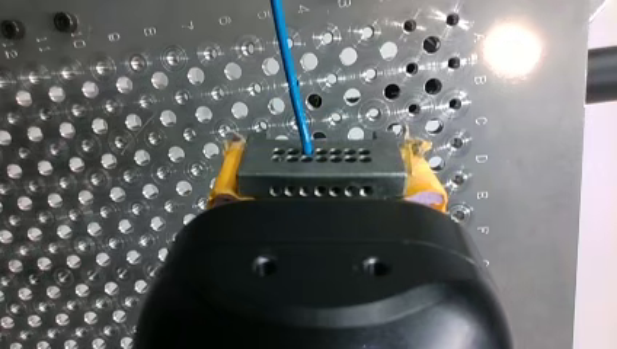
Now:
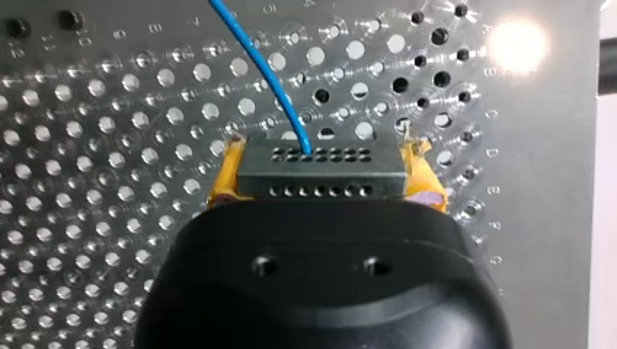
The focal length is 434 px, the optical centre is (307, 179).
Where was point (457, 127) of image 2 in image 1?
[447, 133]
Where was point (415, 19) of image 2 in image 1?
[408, 27]
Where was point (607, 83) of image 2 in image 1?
[595, 92]
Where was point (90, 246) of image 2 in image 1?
[81, 246]
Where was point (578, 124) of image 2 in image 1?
[565, 132]
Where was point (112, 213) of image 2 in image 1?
[104, 213]
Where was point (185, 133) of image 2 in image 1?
[178, 135]
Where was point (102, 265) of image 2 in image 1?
[92, 265]
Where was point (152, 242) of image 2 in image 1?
[142, 242]
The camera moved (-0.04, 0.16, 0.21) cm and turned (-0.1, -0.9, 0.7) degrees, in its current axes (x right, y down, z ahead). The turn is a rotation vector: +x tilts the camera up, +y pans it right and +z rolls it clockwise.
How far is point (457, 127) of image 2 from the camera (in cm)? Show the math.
In image 1: (447, 133)
Lens distortion: small
Without the rotation = (447, 133) rotated by (0.1, 0.9, -0.7) degrees = (454, 130)
Parallax in x = 454 - 457 = -3 px, too small to triangulate
Depth ≈ 22.3 cm
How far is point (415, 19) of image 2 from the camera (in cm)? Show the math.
In image 1: (408, 27)
Lens distortion: small
Without the rotation = (408, 27) rotated by (0.1, 0.9, -0.7) degrees = (413, 24)
Parallax in y = 24 - 19 = 5 px, too small to triangulate
Depth ≈ 21.2 cm
